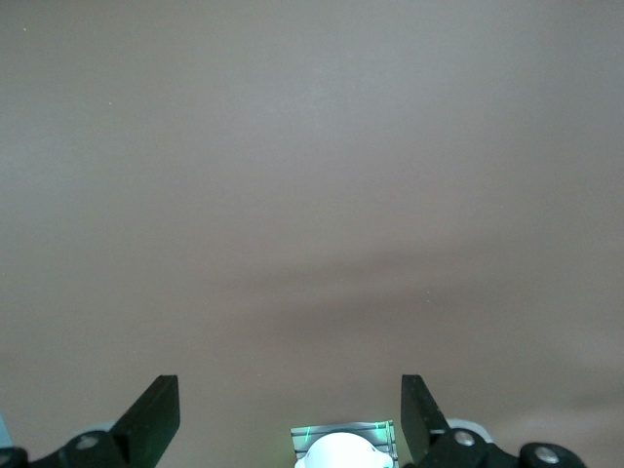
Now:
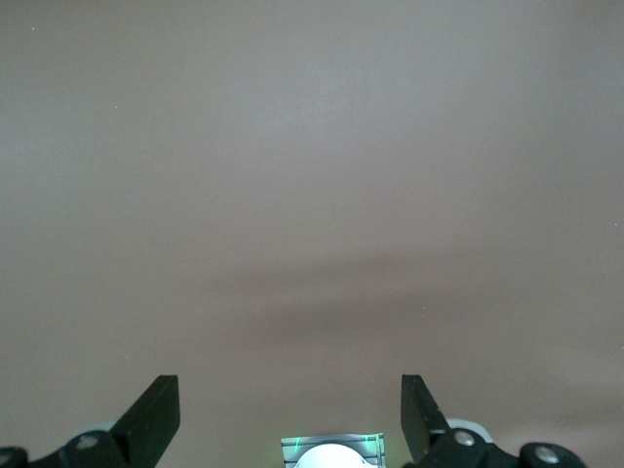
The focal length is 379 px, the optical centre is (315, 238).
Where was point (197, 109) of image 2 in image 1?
[191, 102]
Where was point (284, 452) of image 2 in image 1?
[294, 442]
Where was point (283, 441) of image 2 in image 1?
[293, 431]
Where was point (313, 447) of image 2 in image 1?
[323, 436]
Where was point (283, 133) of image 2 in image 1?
[277, 121]
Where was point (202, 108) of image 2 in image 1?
[195, 101]
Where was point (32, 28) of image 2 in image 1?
[25, 29]
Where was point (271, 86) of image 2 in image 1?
[263, 74]
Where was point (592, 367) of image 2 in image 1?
[605, 347]
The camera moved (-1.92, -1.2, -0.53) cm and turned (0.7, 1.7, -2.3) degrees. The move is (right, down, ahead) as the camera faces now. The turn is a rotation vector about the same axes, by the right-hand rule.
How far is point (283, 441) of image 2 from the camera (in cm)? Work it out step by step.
Match in image 1: (293, 431)
Lens distortion: small
Without the rotation = (293, 431) rotated by (-0.7, -1.7, 2.3) degrees = (274, 436)
Shift in x = 274 - 283 = -9 px, too small to triangulate
Estimated depth ≈ 72.4 cm
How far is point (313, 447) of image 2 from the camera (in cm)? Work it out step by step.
Match in image 1: (323, 436)
Lens distortion: small
Without the rotation = (323, 436) rotated by (-0.7, -1.7, 2.3) degrees = (304, 442)
Shift in x = 304 - 313 = -9 px, too small to triangulate
Estimated depth ≈ 72.3 cm
